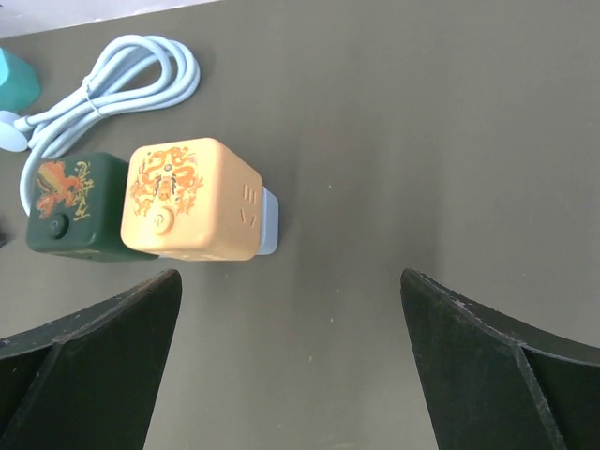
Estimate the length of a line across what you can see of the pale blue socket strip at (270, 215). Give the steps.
Actual span ≈ 4.1 cm
Opposite edges: (267, 254), (272, 193)
Span in the image = sqrt((272 - 267)^2 + (254 - 193)^2) = 61 px
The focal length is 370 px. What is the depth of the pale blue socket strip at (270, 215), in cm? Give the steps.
Distance = focal length * actual span / span in the image = 370 * 4.1 / 61 = 24.9 cm
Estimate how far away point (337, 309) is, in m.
0.232
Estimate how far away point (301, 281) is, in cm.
24.3
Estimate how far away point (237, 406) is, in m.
0.240
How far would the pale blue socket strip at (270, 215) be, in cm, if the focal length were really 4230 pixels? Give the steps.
Distance = focal length * actual span / span in the image = 4230 * 4.1 / 61 = 284.3 cm
